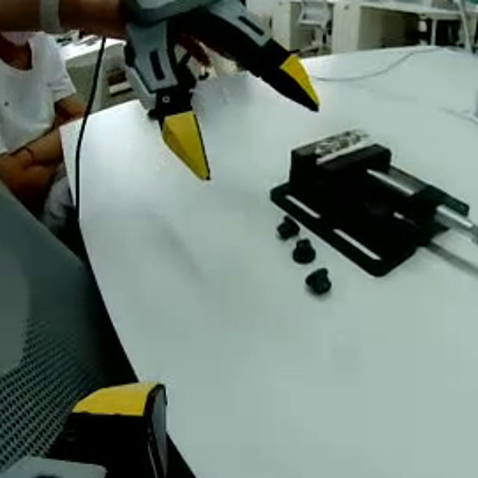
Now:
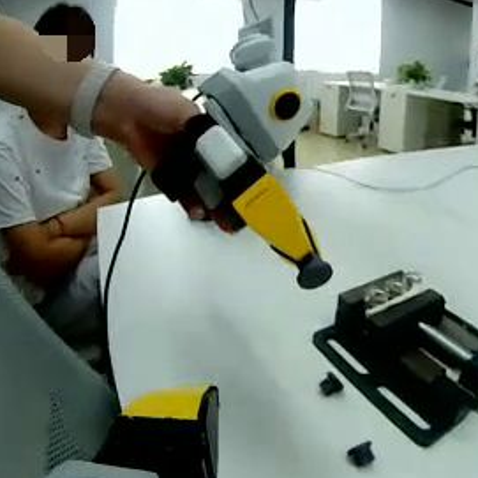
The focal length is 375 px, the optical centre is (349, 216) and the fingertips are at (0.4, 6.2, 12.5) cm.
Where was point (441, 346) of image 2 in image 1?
[388, 187]
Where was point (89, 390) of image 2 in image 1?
[66, 269]
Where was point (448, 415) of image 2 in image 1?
[399, 252]
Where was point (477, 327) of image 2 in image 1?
[426, 181]
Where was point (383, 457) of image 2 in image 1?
[339, 285]
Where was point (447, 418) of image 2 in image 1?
[398, 255]
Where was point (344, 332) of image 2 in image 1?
[299, 185]
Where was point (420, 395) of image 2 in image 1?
[372, 235]
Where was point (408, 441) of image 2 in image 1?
[362, 272]
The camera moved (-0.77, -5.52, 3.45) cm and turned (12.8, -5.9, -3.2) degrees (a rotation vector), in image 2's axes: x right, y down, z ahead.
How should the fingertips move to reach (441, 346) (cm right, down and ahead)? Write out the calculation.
Same point in image 1: (388, 187)
Lens distortion: too large to triangulate
Estimated depth ≈ 28.3 cm
Right of the camera ≈ 7.4 cm
Down from the camera ≈ 10.5 cm
From the fingertips = (right, down, depth) - fingertips = (7.4, 10.5, 28.3) - (0.4, 6.2, 12.5) = (7.0, 4.3, 15.8) cm
Between the fingers? no
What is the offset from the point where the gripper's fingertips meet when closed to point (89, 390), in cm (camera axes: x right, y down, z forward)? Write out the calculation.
Same point in image 1: (66, 269)
Lens distortion: too large to triangulate
Estimated depth ≈ 22.2 cm
Right of the camera ≈ -20.9 cm
Down from the camera ≈ 13.9 cm
From the fingertips = (right, down, depth) - fingertips = (-20.9, 13.9, 22.2) - (0.4, 6.2, 12.5) = (-21.3, 7.7, 9.7) cm
Between the fingers? no
